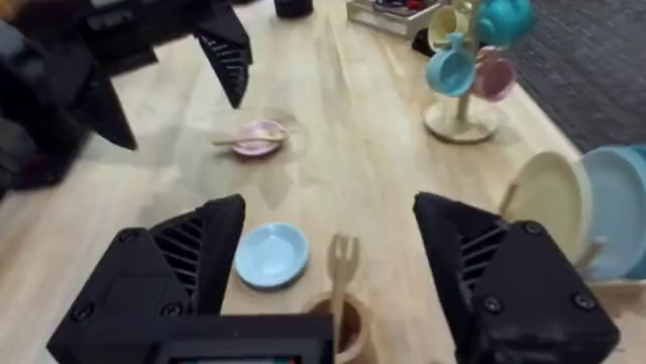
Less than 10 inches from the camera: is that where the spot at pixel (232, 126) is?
no
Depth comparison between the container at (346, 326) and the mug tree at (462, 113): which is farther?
the mug tree
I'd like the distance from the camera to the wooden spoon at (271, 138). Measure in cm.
~53.2 centimetres
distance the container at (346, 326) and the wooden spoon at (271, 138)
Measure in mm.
~306 millimetres
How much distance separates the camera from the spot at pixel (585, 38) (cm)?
~223.6 centimetres
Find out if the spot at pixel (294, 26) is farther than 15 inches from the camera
yes
